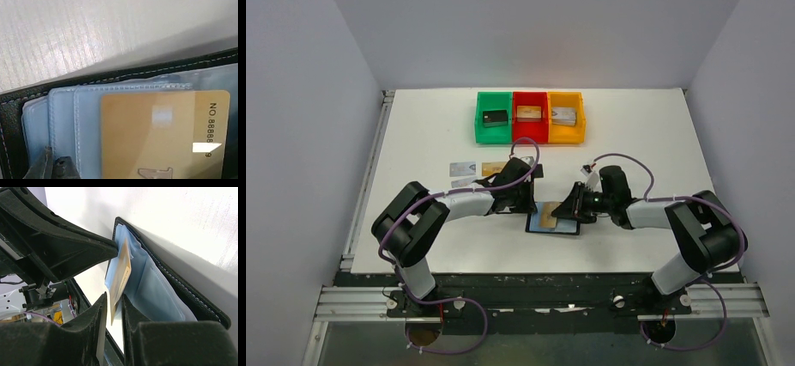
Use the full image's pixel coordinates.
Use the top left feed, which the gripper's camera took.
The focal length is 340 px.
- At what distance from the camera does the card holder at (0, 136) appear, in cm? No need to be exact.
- Approx. 13 cm.
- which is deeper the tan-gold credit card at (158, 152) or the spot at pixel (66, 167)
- The tan-gold credit card at (158, 152).
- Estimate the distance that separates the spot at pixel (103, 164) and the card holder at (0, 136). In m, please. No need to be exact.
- Approx. 0.05 m.
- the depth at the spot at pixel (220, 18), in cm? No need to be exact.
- Approx. 19 cm.
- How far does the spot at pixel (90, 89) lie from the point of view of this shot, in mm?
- Approx. 139 mm.
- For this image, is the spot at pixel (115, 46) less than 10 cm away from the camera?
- No.
